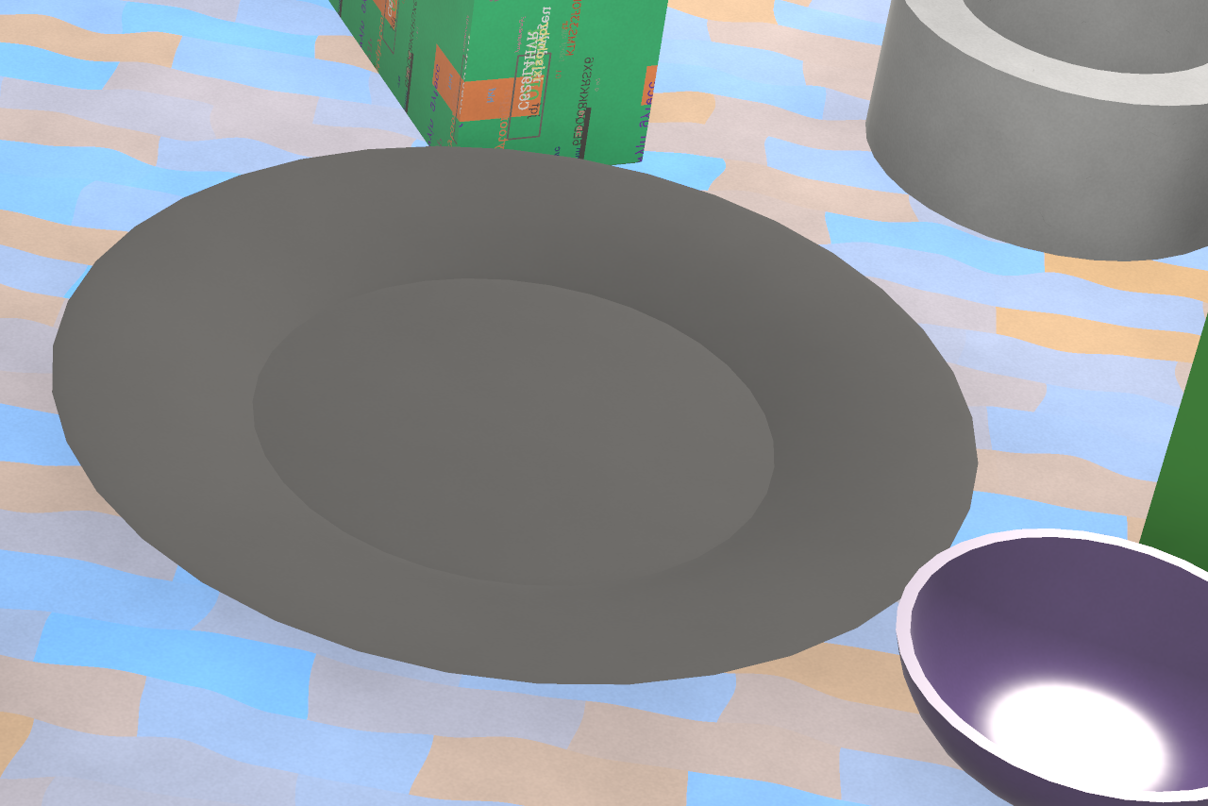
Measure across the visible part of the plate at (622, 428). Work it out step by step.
Actual size ≈ 21.1 cm
Opposite edges: (53, 357), (976, 473)
Apparent size = √((976 - 53)² + (473 - 357)²) = 930 px
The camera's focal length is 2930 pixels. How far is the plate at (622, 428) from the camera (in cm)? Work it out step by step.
Depth = focal length × actual size / apparent size = 2930 × 21.1 / 930 = 66.5 cm
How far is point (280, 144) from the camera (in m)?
0.779
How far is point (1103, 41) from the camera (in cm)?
85.0
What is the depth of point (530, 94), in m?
0.768
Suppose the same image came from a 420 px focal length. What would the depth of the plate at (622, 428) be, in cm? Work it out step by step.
Depth = focal length × actual size / apparent size = 420 × 21.1 / 930 = 9.5 cm
